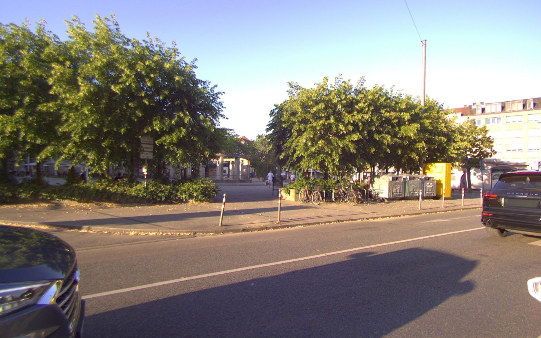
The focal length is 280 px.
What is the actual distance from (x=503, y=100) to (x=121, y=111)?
82914 mm

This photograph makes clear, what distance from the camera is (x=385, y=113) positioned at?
16.9 meters

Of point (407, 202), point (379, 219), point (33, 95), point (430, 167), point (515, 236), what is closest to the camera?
point (515, 236)

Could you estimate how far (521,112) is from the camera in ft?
207

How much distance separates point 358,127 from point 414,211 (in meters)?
5.81

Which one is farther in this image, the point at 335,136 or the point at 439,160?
the point at 439,160

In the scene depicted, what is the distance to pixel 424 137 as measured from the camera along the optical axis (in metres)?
18.4

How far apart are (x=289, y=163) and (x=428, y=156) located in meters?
10.9

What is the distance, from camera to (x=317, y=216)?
10.1 meters

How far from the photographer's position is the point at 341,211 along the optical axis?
11564mm

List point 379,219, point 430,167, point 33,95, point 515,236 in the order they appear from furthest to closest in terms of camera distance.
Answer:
point 430,167
point 33,95
point 379,219
point 515,236

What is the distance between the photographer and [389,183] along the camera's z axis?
1656cm

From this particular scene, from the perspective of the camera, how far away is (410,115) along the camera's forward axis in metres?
18.8

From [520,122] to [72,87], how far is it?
8334 cm

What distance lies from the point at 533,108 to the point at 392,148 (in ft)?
223

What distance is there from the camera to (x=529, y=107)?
62.7 m

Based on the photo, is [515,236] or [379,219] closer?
[515,236]

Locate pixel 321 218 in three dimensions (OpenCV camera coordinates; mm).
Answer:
(1736, 1628, 9776)

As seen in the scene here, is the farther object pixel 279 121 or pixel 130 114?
pixel 279 121

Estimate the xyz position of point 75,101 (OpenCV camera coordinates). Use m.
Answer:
(-7.83, -2.64, 11.00)

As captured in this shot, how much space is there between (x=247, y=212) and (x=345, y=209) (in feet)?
13.7

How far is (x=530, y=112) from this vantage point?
205ft

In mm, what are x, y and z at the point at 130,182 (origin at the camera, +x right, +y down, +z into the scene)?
(-7008, 568, 13683)
